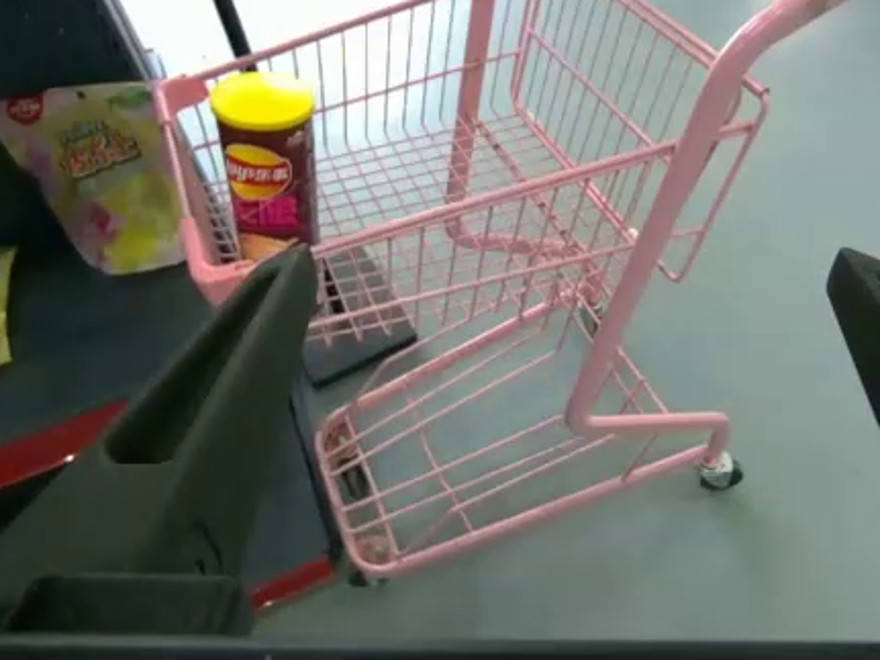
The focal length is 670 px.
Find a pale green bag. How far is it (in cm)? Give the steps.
Location: (101, 168)
Endpoints: (67, 86), (112, 275)
Apparent size = √((112 - 67)² + (275 - 86)²) = 194 px
True size ≈ 20.1 cm
Distance from the camera = focal length · true size / apparent size = 670 · 20.1 / 194 = 69.4 cm
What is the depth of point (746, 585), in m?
1.050
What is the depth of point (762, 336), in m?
1.373
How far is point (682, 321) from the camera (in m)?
1.392
